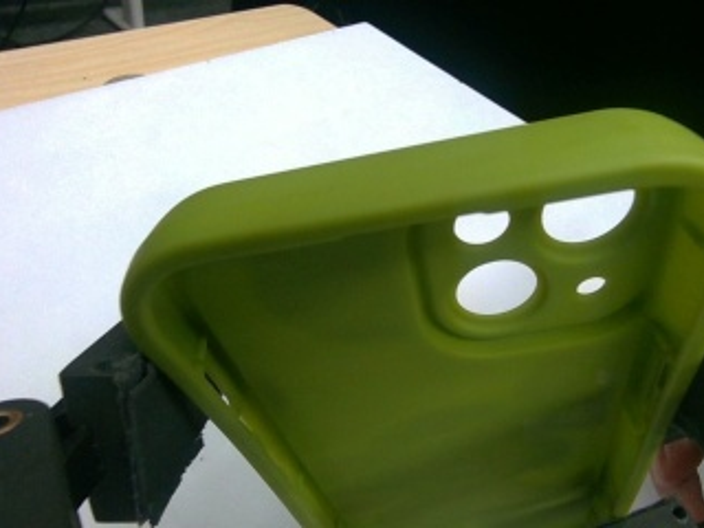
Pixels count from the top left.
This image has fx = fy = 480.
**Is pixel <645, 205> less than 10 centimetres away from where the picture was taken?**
Yes.

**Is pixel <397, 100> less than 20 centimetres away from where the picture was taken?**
No.

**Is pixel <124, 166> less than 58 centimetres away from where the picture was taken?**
Yes.

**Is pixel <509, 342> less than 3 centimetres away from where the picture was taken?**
No.

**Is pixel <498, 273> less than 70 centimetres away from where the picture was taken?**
Yes.

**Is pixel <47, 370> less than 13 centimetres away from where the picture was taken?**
No.

